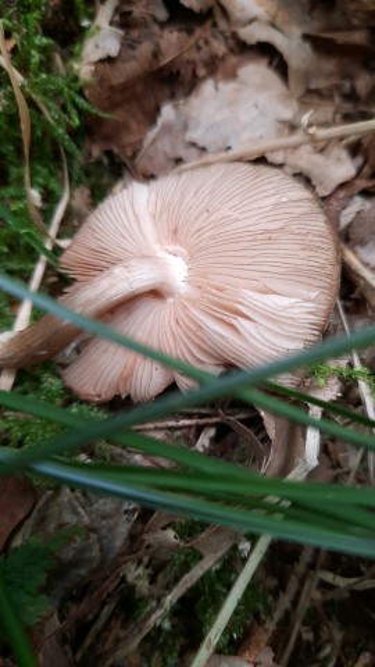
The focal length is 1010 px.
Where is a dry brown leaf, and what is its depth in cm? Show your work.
Location: (217, 118)
Endpoints: (138, 159), (286, 88)
Apparent span = sqrt((286 - 138)^2 + (159 - 88)^2) = 164 px
Real span: about 4.3 cm
Depth = focal length * real span / apparent span = 1010 * 4.3 / 164 = 26.5 cm
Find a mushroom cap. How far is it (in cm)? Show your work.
Location: (217, 268)
Endpoints: (67, 368), (325, 218)
Apparent span = sqrt((325 - 67)^2 + (368 - 218)^2) = 298 px
Real span: about 6.8 cm
Depth = focal length * real span / apparent span = 1010 * 6.8 / 298 = 23.0 cm
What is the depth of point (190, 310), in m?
0.23
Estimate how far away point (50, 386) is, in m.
0.24
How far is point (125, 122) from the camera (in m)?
0.26
